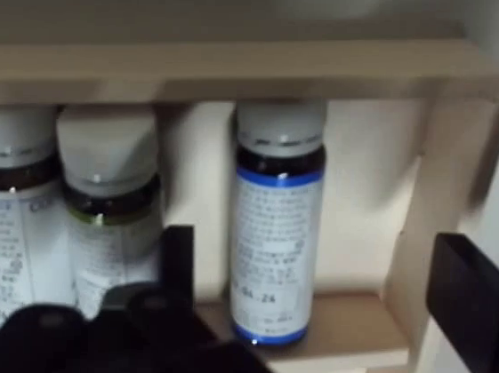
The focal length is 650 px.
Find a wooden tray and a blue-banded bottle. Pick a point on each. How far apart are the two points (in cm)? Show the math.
Wooden tray: at (390, 61), depth ≈ 15.1 cm
Blue-banded bottle: at (278, 244), depth ≈ 16.6 cm
Gap in the image plane ≈ 5.0 cm
Depth gap = 16.6 - 15.1 = 1.5 cm
Total distance = sqrt(gap in the image plane^2 + depth gap^2) = sqrt(5.0^2 + 1.5^2) = 5.2 cm
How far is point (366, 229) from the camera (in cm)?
19.8
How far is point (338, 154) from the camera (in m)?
0.182
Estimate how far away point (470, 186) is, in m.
0.163
